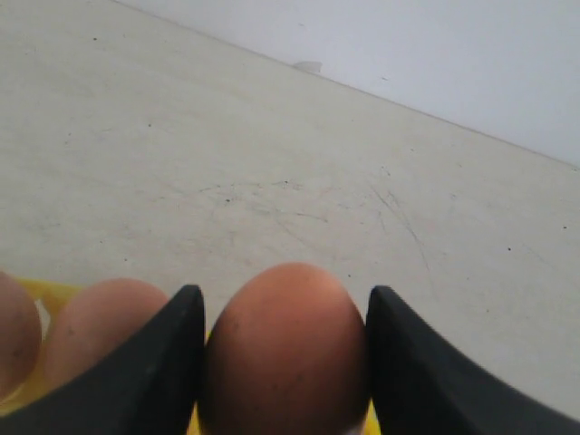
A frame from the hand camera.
[request] Compute the depth of the brown egg at (x=285, y=352) in camera coordinates.
(A) 10 centimeters
(B) 6 centimeters
[reply] A
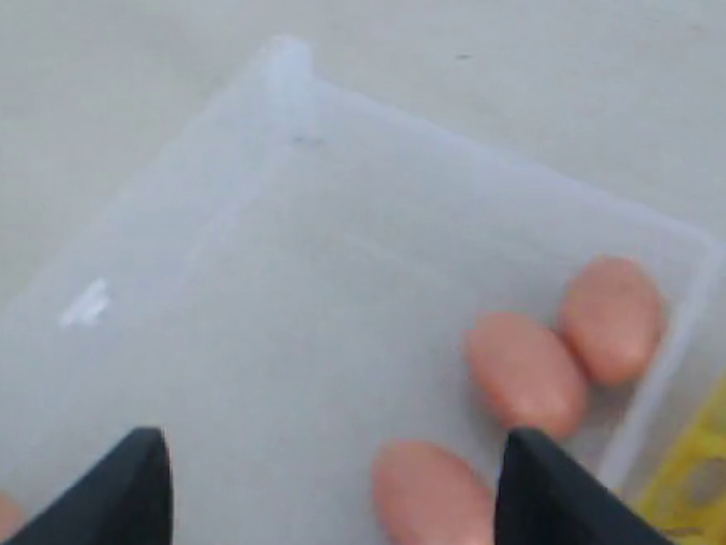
[request] Compute the depth of the spot at pixel (x=494, y=28) in camera coordinates.
(A) 51 centimeters
(B) 109 centimeters
[reply] A
